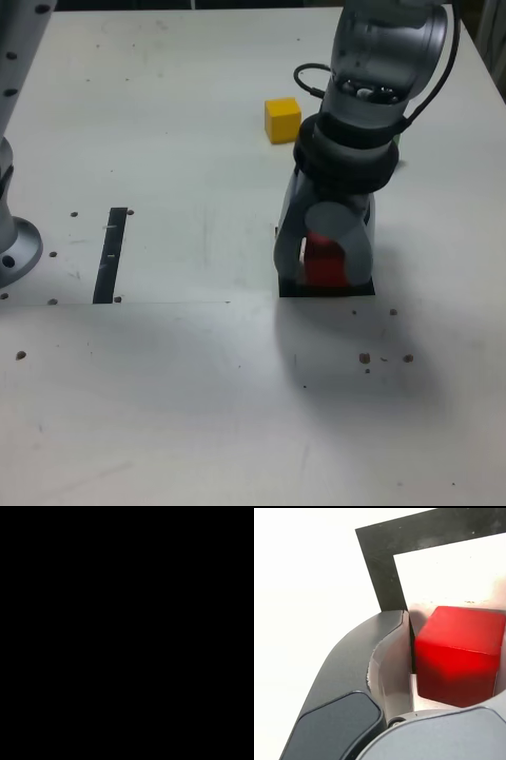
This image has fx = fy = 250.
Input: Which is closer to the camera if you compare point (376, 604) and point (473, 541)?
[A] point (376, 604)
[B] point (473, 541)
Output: [B] point (473, 541)
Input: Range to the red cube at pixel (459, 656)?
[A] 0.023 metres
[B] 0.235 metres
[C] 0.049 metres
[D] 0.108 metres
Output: [D] 0.108 metres
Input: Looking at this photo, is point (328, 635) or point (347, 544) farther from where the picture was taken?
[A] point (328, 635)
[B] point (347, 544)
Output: [A] point (328, 635)
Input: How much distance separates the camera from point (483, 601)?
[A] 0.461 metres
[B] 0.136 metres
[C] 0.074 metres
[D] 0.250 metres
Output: [B] 0.136 metres
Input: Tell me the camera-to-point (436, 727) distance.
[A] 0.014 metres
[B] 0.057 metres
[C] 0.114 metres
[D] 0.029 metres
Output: [B] 0.057 metres
